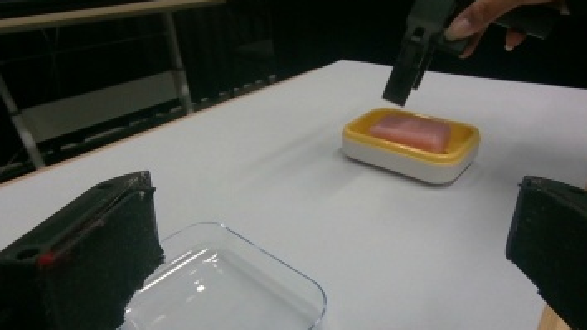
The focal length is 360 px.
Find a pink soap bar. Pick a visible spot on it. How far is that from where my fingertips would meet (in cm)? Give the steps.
Where the fingertips would meet: pixel (329, 198), depth ≈ 11.4 cm
Pink soap bar: pixel (422, 133), depth ≈ 36.4 cm
Forward = object depth - fingertip depth = 36.4 - 11.4 = 25.0 cm
Right of the fingertips ≈ 11.5 cm
Down from the fingertips ≈ -4.9 cm
Straight-line distance = √(forward² + right² + down²) = √(25.0² + 11.5² + (-4.9)²) = 28.0 cm
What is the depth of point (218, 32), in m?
2.212
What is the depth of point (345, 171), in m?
0.392
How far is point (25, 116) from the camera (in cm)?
153.8
